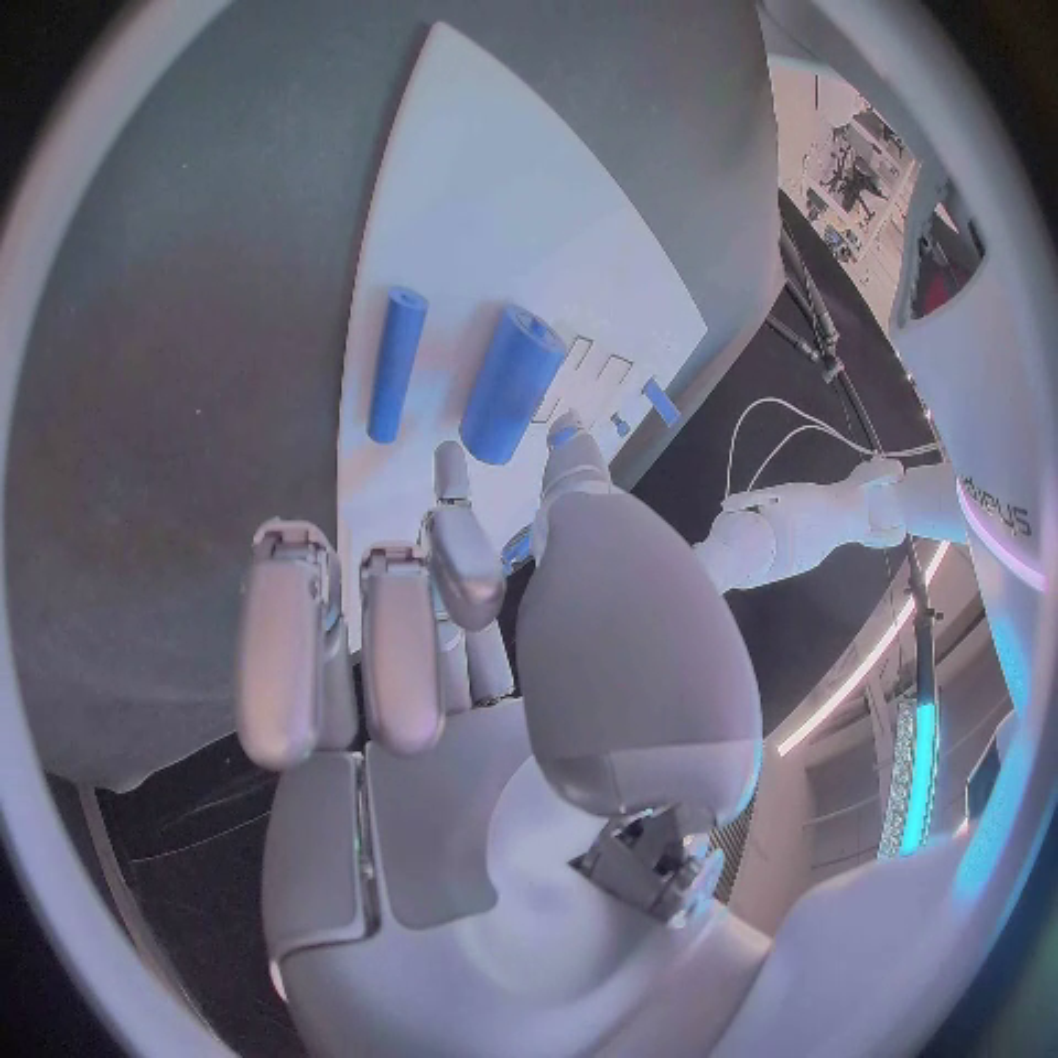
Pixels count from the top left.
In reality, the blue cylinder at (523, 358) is 29 mm wide.
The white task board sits 80 mm from the camera.
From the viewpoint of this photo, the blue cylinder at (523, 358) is 116 mm away.
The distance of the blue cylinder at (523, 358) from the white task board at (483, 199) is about 53 mm.
